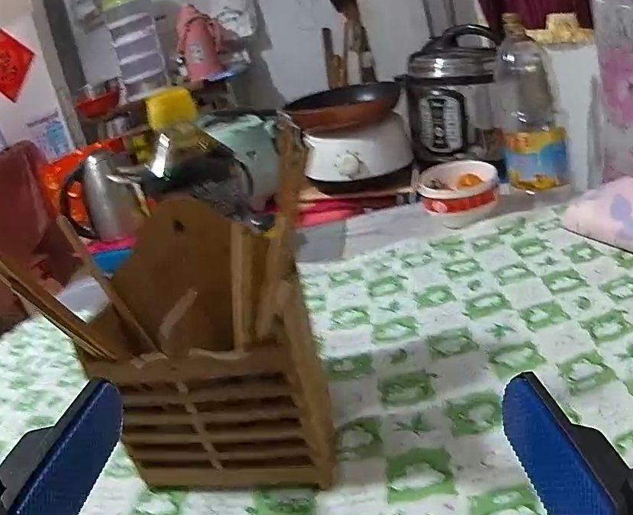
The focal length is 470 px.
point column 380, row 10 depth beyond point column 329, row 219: 43 inches
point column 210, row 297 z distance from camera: 12 inches
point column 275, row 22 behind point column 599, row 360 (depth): 74 inches
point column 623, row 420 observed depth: 10 inches
